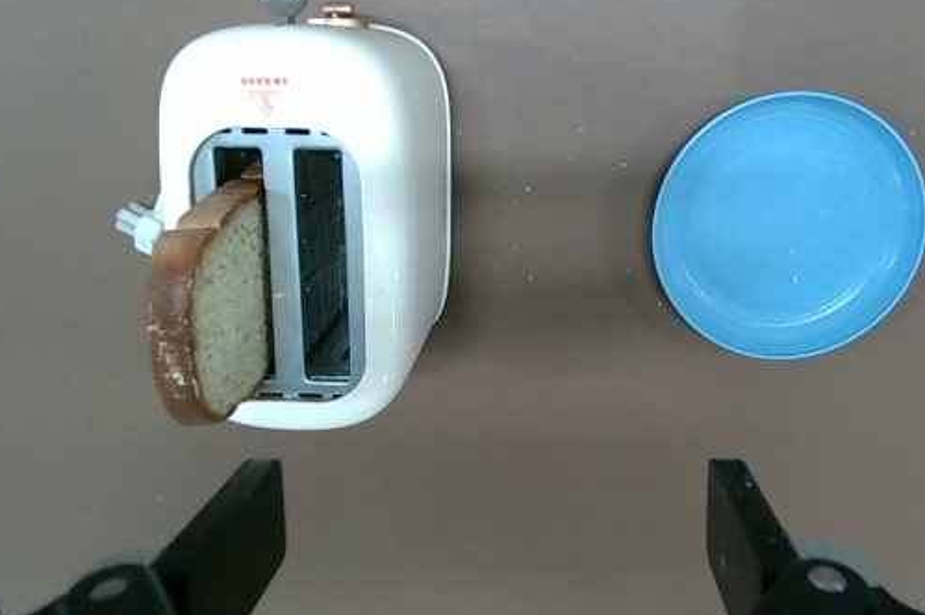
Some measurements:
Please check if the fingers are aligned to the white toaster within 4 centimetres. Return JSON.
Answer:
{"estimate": false}
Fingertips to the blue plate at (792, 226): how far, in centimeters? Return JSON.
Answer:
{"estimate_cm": 41.8}
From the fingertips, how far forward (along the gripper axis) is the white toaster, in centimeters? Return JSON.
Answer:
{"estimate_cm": 21.7}
